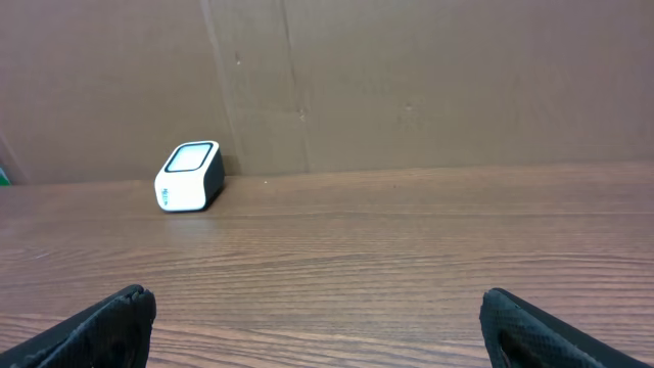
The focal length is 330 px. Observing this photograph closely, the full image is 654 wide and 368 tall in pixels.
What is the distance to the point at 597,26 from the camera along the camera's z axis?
1.540ft

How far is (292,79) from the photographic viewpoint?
1.925 feet

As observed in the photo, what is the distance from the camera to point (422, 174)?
1.917ft

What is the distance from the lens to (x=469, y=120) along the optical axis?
56.0 cm

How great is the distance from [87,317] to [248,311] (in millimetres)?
296

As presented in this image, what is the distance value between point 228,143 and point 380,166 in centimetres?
30.7

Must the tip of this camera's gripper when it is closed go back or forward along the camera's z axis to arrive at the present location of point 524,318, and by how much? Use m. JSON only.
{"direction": "back", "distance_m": 0.018}

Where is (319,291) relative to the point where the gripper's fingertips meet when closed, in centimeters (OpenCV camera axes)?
(-0.5, 8.3, 26.2)

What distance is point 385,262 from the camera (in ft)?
1.27

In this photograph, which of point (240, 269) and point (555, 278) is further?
point (240, 269)

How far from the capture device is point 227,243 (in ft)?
1.52

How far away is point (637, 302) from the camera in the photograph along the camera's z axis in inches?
11.63

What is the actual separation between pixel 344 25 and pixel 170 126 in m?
0.41

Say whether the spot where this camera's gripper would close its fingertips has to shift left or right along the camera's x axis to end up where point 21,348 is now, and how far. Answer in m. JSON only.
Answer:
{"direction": "left", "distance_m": 0.054}

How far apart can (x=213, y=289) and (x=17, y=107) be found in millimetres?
730

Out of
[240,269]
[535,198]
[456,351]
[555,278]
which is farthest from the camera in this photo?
[535,198]

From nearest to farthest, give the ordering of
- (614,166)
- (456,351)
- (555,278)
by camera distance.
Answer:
(456,351), (555,278), (614,166)

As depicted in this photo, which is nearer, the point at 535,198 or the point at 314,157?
the point at 535,198

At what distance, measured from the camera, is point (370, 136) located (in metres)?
0.60

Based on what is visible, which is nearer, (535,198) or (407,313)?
(407,313)

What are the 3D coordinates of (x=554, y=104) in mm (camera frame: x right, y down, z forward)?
(367, -124, 524)

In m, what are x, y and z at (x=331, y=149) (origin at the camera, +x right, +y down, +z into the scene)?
(0.014, -0.062, 0.631)

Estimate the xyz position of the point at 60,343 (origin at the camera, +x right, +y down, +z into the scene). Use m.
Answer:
(-0.049, 0.030, 0.061)

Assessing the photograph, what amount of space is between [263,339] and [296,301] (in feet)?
0.17

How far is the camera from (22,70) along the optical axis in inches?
27.36

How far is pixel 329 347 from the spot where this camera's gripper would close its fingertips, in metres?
0.23

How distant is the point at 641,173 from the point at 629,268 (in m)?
0.26
